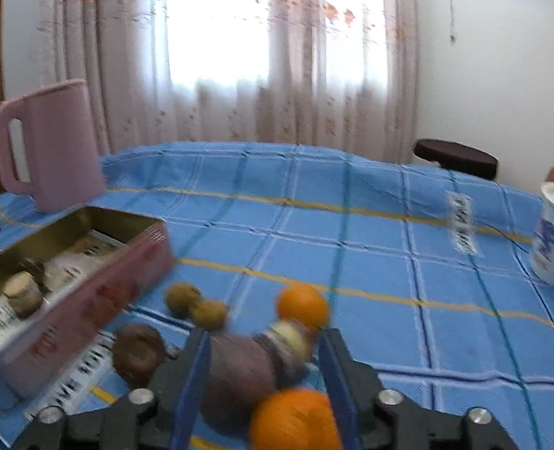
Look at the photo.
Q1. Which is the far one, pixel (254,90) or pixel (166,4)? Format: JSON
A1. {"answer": "pixel (254,90)"}

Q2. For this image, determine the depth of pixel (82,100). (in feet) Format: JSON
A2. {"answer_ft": 1.4}

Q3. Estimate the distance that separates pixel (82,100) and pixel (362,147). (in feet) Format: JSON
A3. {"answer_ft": 6.2}

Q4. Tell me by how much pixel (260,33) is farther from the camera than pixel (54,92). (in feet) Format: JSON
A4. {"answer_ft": 3.0}

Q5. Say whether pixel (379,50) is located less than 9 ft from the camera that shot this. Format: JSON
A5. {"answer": true}

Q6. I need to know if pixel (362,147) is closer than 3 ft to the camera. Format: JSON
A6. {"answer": false}

